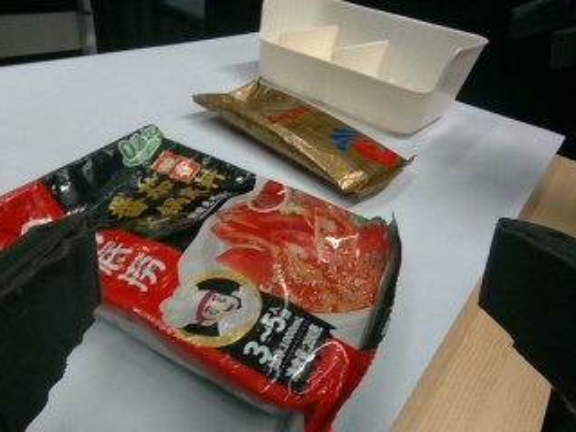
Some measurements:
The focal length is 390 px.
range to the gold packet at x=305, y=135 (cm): 33.0
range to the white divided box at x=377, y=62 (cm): 51.1
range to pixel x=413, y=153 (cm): 39.8
